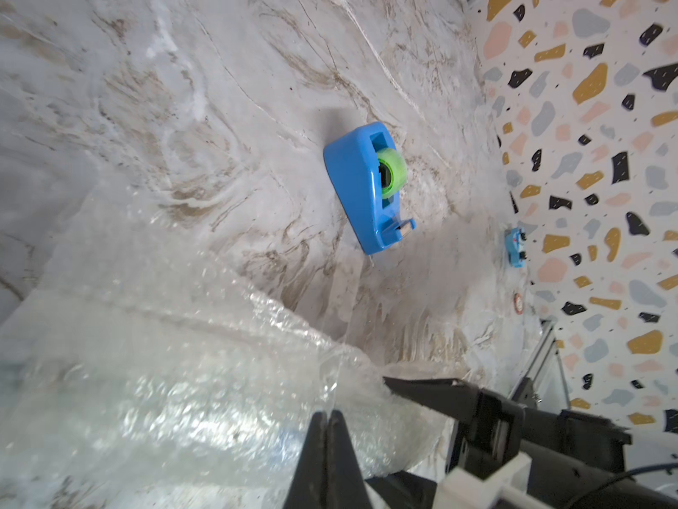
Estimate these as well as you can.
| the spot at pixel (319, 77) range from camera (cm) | 31 |
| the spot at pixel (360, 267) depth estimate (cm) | 31 |
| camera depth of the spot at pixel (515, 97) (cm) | 67 |
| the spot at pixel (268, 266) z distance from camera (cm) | 24 |
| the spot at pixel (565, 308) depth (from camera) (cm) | 70 |
